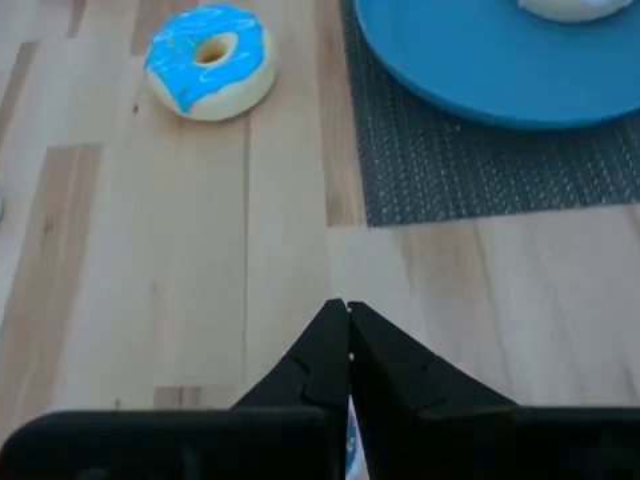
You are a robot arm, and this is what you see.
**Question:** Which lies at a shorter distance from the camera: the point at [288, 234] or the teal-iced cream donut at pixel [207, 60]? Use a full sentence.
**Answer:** The point at [288, 234] and the teal-iced cream donut at pixel [207, 60] differ in depth, and the closer of them is the point at [288, 234].

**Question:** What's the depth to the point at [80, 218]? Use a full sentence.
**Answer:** The estimated depth of the point at [80, 218] from the camera is 0.248 meters.

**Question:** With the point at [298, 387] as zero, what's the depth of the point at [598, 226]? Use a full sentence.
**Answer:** The difference in camera distance, the point at [598, 226] minus the point at [298, 387], is 0.164 meters.

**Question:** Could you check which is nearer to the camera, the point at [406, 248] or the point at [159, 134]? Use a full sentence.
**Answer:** Comparing how far the point at [406, 248] and the point at [159, 134] are from the camera, the nearer is the point at [406, 248].

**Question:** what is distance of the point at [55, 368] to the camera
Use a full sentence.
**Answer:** Judging by eye, the point at [55, 368] is 0.211 meters from the camera.

